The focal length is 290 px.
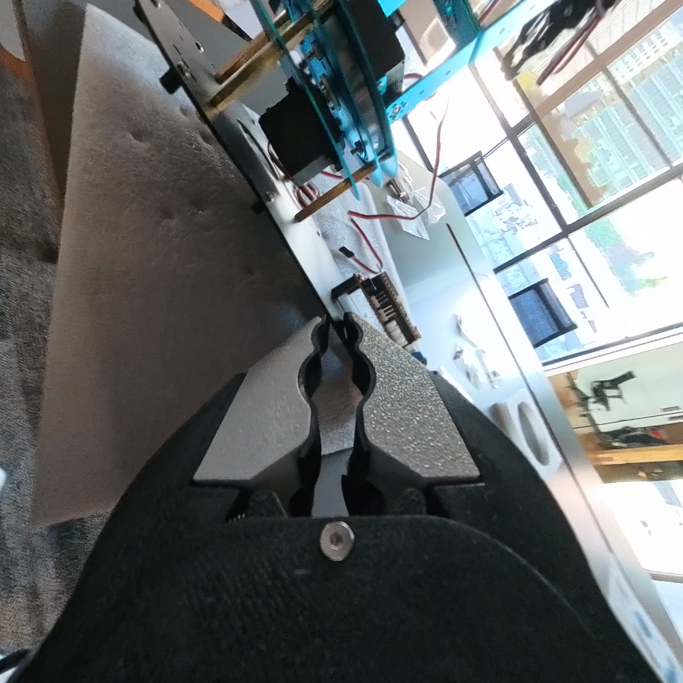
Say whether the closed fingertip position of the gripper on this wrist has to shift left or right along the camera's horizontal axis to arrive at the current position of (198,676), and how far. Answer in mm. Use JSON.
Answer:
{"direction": "left", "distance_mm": 17}

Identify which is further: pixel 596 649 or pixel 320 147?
pixel 320 147

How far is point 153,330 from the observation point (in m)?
0.142

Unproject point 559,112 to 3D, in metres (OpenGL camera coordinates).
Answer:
(2.129, 2.237, -2.804)

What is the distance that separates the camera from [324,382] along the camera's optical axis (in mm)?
203

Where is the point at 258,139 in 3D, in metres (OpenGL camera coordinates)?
(-0.052, 0.127, -0.180)

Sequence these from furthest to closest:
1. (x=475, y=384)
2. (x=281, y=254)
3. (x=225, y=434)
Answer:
(x=475, y=384) → (x=281, y=254) → (x=225, y=434)

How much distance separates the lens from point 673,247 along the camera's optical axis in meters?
2.437

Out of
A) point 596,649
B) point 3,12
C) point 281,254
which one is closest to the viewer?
point 596,649

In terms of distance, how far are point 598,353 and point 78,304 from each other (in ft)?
11.823

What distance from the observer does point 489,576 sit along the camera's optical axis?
4.6cm

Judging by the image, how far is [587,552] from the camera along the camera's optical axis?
0.403 metres

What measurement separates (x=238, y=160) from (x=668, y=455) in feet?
12.425

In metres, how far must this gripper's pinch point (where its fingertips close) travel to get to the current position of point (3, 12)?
0.848

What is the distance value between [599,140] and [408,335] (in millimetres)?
3901

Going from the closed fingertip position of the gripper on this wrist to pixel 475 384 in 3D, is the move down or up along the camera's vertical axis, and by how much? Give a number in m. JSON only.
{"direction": "down", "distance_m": 0.069}

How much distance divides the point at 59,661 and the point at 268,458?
4.0 cm

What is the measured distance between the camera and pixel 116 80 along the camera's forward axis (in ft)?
0.597

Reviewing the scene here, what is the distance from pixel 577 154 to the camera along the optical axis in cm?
275.3

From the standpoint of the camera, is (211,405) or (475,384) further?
(475,384)

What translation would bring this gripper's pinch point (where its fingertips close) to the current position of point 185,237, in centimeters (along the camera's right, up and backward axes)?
(-9.3, 5.0, -2.0)

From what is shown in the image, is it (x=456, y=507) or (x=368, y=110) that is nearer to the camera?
(x=456, y=507)

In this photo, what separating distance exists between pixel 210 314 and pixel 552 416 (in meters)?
0.647

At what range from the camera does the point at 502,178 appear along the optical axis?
3.225m

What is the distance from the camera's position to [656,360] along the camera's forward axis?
2507 millimetres

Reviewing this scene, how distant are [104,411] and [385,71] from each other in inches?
7.23

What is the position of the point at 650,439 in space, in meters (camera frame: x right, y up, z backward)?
(2.780, -0.881, -2.575)
